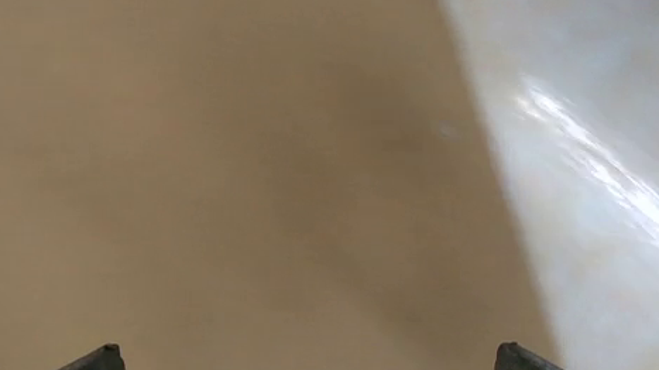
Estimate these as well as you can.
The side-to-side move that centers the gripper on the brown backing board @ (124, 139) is 8 centimetres to the left.
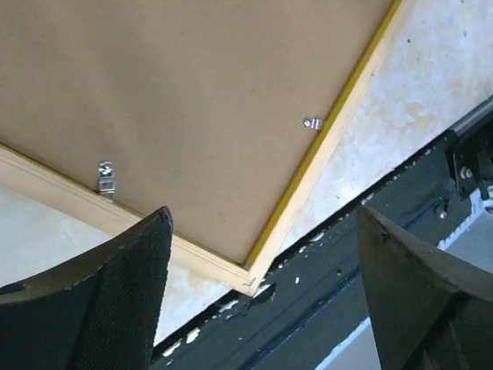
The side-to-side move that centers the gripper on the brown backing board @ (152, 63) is 7 centimetres to the left.
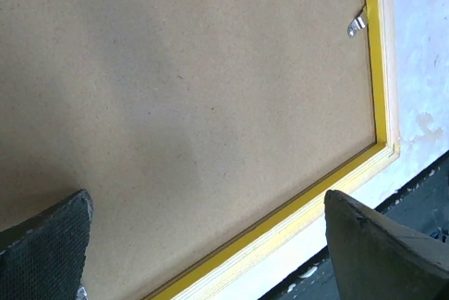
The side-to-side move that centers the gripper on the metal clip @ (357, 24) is 9 centimetres to the right.
